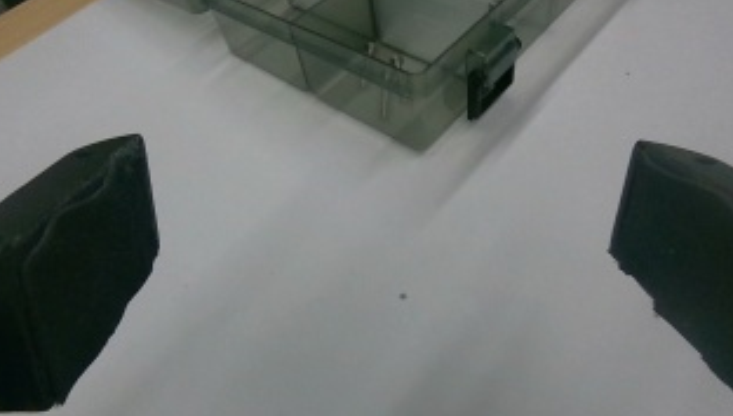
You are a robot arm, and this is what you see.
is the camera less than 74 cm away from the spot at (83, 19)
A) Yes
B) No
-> A
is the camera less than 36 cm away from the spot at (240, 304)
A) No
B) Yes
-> B
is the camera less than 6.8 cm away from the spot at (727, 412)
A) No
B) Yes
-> A
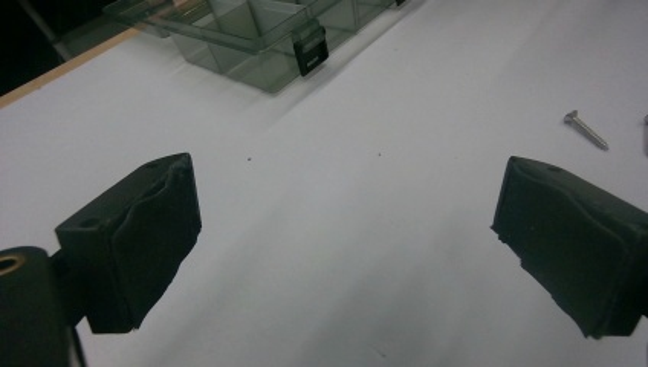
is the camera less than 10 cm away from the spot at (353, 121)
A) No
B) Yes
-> A
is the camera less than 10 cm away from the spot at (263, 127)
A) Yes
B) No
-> B
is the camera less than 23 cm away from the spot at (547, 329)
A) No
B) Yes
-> B
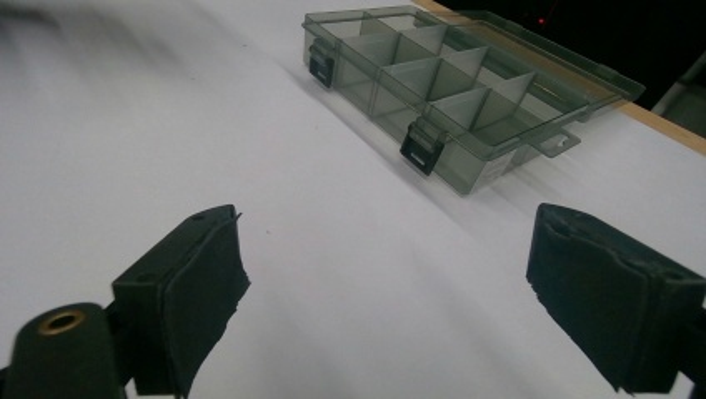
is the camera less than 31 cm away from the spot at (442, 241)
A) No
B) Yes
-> B
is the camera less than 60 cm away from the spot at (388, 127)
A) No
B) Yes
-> B
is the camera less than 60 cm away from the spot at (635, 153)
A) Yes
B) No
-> A
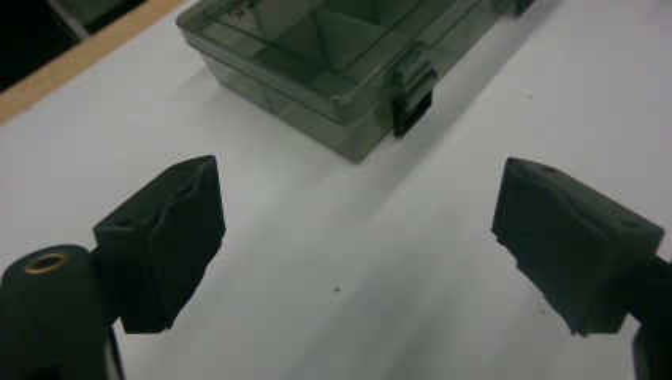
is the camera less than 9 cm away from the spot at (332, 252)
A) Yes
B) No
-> B
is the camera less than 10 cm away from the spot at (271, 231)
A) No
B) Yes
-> A
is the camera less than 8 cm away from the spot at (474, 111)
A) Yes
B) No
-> B
